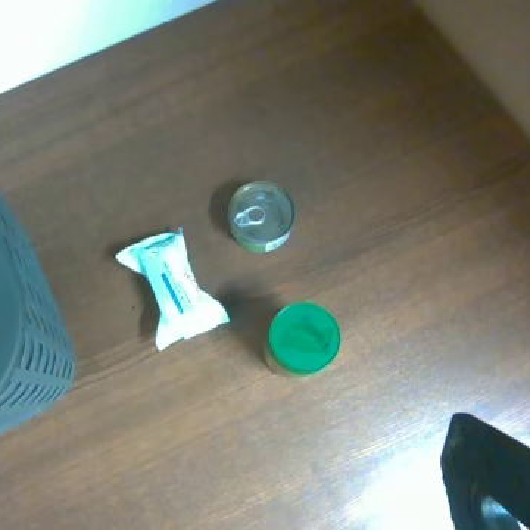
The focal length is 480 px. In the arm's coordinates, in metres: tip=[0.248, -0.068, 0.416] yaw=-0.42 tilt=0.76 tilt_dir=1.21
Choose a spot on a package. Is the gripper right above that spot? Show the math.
Package: pixel (156, 256)
Where the gripper would land: (225, 429)
Offset right in the image ≈ -0.075 m
Offset up in the image ≈ 0.179 m
Image right, in the arm's axes = (cos(yaw), sin(yaw)) = (cos(-0.42), sin(-0.42)) = (0.913, -0.408)
Image up, in the arm's axes = (-sin(yaw), cos(yaw)) = (0.408, 0.913)
Move = offset right × image right + offset up × image up = -0.075 × (0.913, -0.408) + 0.179 × (0.408, 0.913) = (0.005, 0.194) m
Target = tip + move = (0.248, -0.068) + (0.005, 0.194) = (0.253, 0.126) m
Length of the move = √(0.005² + 0.194²) = 0.194 m
Lined up (within 0.02 m)? 0.194 ≥ 0.02, so no
